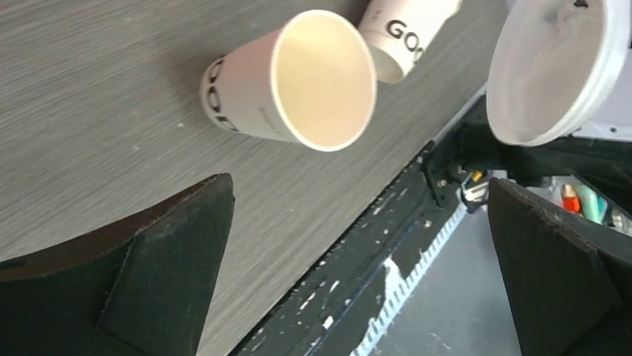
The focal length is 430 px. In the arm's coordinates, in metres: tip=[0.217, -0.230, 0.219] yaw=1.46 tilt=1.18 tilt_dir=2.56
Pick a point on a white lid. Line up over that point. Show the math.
White lid: at (565, 38)
Going straight down, the gripper lands at: (133, 178)
Gap right in the picture ~ 0.072 m
Gap up in the picture ~ 0.058 m
Picture right, in the arm's axes = (cos(yaw), sin(yaw)) = (cos(1.46), sin(1.46)) = (0.111, 0.994)
Picture up, in the arm's axes = (-sin(yaw), cos(yaw)) = (-0.994, 0.111)
Move = gap right * picture right + gap up * picture up = 0.072 * (0.111, 0.994) + 0.058 * (-0.994, 0.111) = (-0.050, 0.078) m
New position = tip + move = (0.217, -0.230) + (-0.050, 0.078) = (0.167, -0.152) m
Distance to move = sqrt((-0.050)**2 + 0.078**2) = 0.093 m
Lined up already (within 0.02 m)? 0.093 >= 0.02, so no
